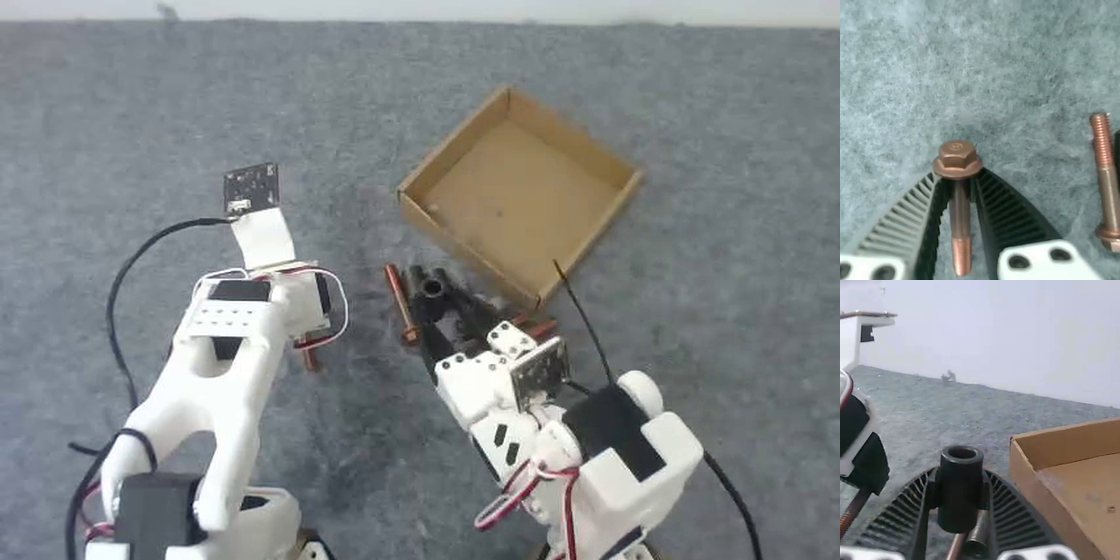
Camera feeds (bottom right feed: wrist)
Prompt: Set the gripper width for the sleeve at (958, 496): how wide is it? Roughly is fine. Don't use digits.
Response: Two centimetres

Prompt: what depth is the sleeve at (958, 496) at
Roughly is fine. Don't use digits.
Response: Eleven centimetres

